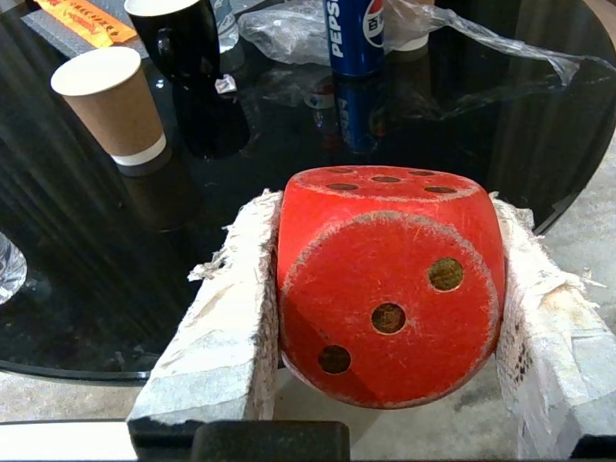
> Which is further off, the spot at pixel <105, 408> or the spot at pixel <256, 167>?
spot at pixel <105, 408>
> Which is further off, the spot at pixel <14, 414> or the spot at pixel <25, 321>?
spot at pixel <14, 414>
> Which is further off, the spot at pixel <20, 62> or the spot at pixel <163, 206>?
spot at pixel <20, 62>
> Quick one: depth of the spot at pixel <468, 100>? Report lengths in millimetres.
478
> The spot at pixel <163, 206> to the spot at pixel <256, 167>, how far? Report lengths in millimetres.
96
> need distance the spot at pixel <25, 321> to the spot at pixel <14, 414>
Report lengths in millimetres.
556
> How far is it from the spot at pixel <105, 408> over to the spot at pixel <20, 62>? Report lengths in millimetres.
557
